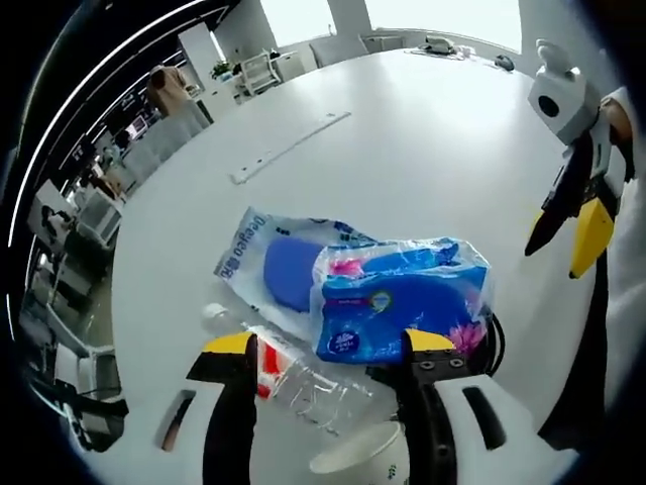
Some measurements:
Tell me which of the point at (236,104) and the point at (296,180) sits nearer to the lens. -> the point at (296,180)
Tell me which of the point at (188,316) and the point at (192,176) sits nearer to the lens. -> the point at (188,316)
Tell me which of the point at (385,315) and the point at (237,203) sits nearer to the lens. -> the point at (385,315)
Along the viewing direction, how far away is the point at (322,117)? (Unit: cm) -> 43.3 cm
